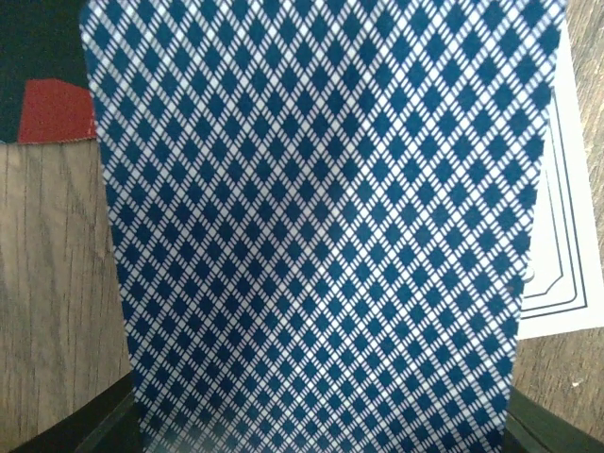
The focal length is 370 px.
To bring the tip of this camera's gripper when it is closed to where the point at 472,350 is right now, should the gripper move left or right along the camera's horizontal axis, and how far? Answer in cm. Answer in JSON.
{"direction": "right", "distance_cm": 2.5}

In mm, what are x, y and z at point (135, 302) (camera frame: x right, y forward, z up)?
(-28, 59, -12)

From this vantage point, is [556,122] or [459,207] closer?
[459,207]

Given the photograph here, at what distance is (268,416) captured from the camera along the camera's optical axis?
6.2 centimetres

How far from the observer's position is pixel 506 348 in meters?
0.056

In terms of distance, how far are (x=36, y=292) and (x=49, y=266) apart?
0.035ft

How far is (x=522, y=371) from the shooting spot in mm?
99

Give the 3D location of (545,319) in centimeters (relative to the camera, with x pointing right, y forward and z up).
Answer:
(6.2, 9.4, -2.3)

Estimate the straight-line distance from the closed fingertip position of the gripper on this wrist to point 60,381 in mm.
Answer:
88

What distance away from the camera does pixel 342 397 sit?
0.197ft

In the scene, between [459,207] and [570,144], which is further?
[570,144]

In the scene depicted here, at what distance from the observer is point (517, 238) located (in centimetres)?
5.2

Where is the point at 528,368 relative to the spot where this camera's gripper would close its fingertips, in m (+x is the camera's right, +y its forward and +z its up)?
(0.059, 0.003, -0.003)

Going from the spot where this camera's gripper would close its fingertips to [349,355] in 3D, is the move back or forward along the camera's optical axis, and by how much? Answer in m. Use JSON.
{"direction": "back", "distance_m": 0.037}

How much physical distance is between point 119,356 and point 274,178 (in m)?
0.097

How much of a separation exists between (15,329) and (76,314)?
25mm

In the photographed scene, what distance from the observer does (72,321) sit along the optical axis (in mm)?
116

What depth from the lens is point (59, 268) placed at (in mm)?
113

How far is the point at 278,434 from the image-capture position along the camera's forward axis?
0.207 feet

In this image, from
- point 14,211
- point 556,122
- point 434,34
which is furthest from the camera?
point 14,211

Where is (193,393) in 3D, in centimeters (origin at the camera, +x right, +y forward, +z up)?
(-1.9, 6.2, -2.8)

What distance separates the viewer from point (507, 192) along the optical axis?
50mm

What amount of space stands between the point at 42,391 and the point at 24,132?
0.279 ft

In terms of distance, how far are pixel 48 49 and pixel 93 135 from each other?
0.025 meters

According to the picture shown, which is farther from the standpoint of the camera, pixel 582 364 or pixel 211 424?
pixel 582 364

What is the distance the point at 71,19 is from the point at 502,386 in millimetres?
127

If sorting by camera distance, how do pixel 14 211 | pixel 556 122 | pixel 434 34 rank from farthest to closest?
pixel 14 211
pixel 556 122
pixel 434 34
